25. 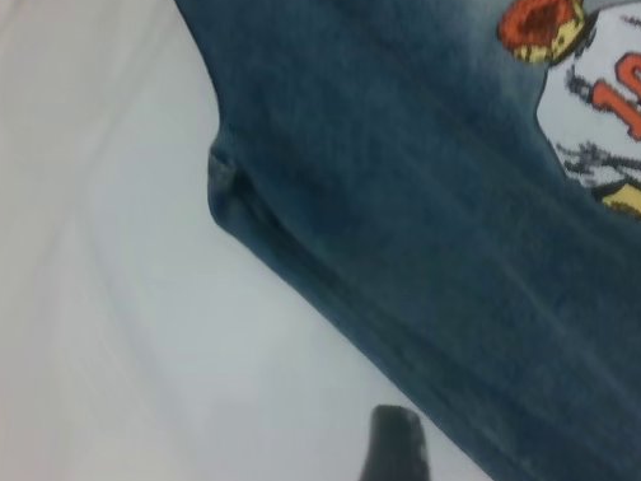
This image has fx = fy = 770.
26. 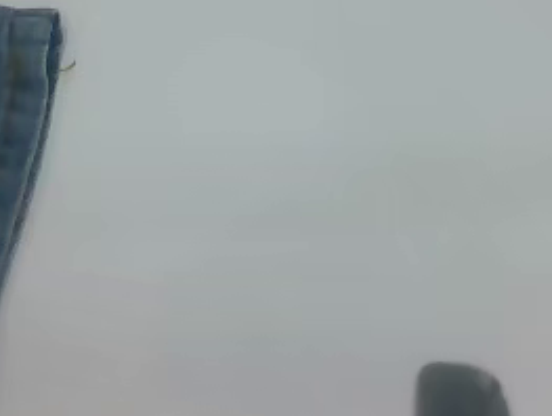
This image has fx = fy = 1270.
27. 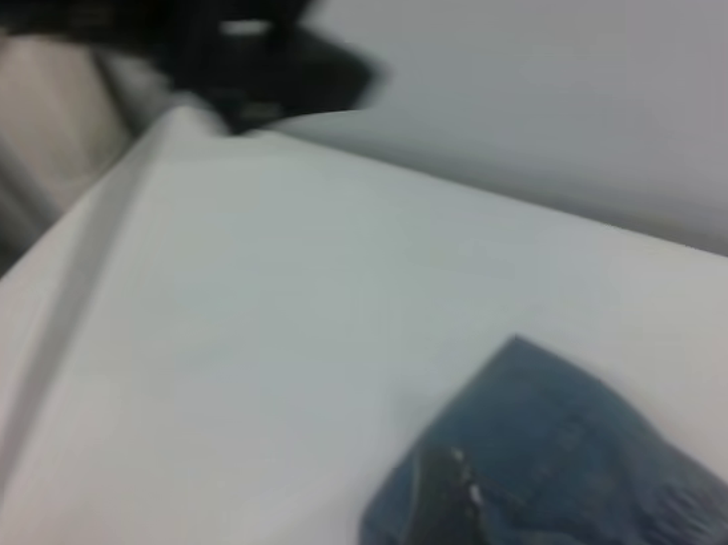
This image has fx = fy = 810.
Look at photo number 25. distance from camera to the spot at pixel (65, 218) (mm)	343
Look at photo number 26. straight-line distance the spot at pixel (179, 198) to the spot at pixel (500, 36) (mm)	136
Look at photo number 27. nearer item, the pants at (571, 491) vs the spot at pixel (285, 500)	pants at (571, 491)
